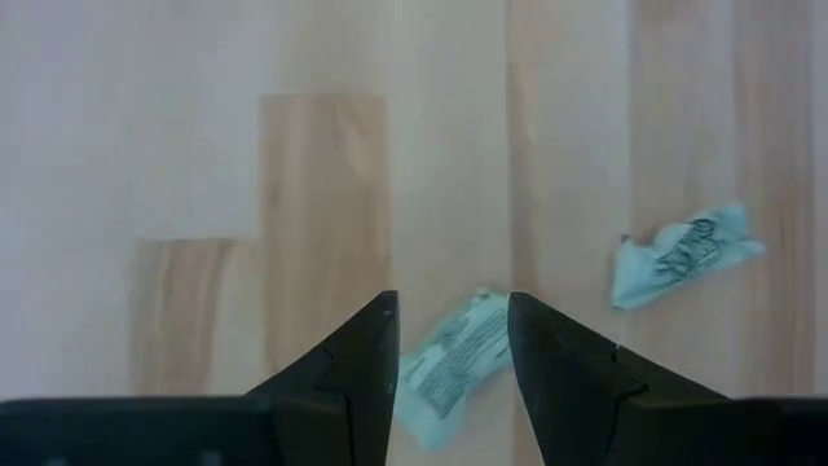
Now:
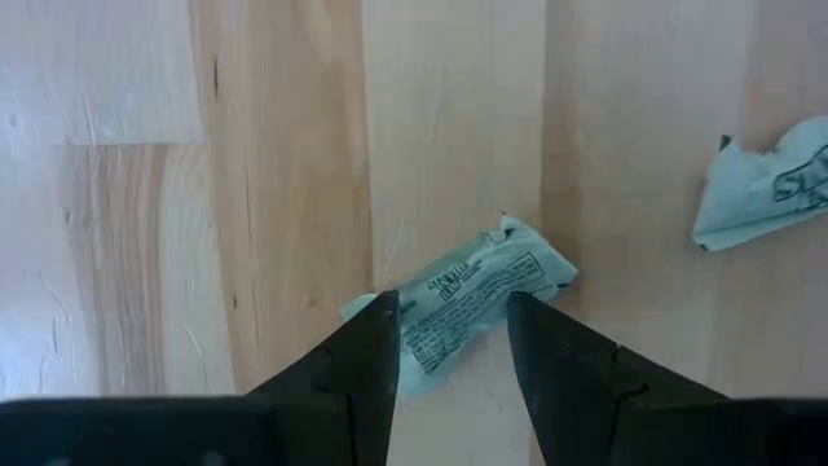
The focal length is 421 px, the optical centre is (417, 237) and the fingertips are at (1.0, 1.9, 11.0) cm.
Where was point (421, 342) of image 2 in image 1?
[433, 392]
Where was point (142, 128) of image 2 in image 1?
[210, 228]
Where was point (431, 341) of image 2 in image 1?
[441, 388]
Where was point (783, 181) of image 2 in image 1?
[659, 263]
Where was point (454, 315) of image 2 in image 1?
[455, 362]
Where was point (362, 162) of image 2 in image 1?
[385, 256]
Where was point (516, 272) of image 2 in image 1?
[494, 325]
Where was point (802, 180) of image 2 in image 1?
[670, 262]
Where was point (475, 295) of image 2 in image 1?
[467, 346]
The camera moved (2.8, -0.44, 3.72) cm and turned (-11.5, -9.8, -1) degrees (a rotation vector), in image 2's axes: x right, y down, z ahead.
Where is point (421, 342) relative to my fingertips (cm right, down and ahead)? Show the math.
In image 1: (433, 392)
Lens distortion: small
With the camera's turn undone = (433, 392) rotated by (11.5, 9.8, 1) degrees = (502, 304)
Disparity in x = 502 − 421 = 81 px
Pixels from centre = 502 − 417 = 85 px
Depth = (focal length × move right − pixels from centre × move ahead) ÷ disparity = (421 × 2.8 − 85 × 3.72) ÷ 81 = (1178.8 − 316.2) ÷ 81 = 862.6 ÷ 81 = 10.6 cm
Right of the camera = (x − centre x) × depth ÷ focal length = (421 − 417) × 10.6 ÷ 421 = 0.1 cm
Down from the camera = (y − centre y) × depth ÷ focal length = (342 − 237) × 10.6 ÷ 421 = 2.6 cm
From the fingertips = (right, down, depth) − fingertips = (0.1, 2.6, 10.6) − (1.0, 1.9, 11.0) = (-0.9, 0.7, -0.4) cm
Would the fingertips close on that exact spot? yes
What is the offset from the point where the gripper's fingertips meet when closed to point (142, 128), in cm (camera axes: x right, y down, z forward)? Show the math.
In image 1: (210, 228)
Lens distortion: small
With the camera's turn undone = (210, 228) rotated by (11.5, 9.8, 1) degrees = (290, 142)
Disparity in x = 290 − 142 = 148 px
Pixels from centre = 290 − 417 = -127 px
Depth = (focal length × move right − pixels from centre × move ahead) ÷ disparity = (421 × 2.8 − (-127) × 3.72) ÷ 148 = (1178.8 − (-472.44)) ÷ 148 = 1651.24 ÷ 148 = 11.2 cm
Right of the camera = (x − centre x) × depth ÷ focal length = (142 − 417) × 11.2 ÷ 421 = -7.3 cm
Down from the camera = (y − centre y) × depth ÷ focal length = (128 − 237) × 11.2 ÷ 421 = -2.9 cm
From the fingertips = (right, down, depth) − fingertips = (-7.3, -2.9, 11.2) − (1.0, 1.9, 11.0) = (-8.3, -4.8, 0.2) cm
Would the fingertips close on that exact spot? no
